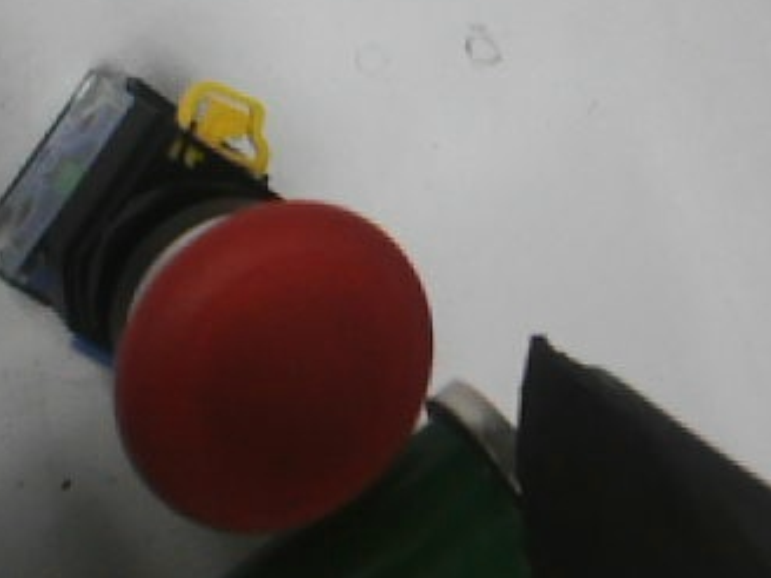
Q1. What's the red button's width?
A. 0.04 m
B. 0.02 m
C. 0.01 m
A1. A.

Q2. What's the z-distance of the red button from the camera?
A. 0.04 m
B. 0.07 m
C. 0.13 m
A2. C.

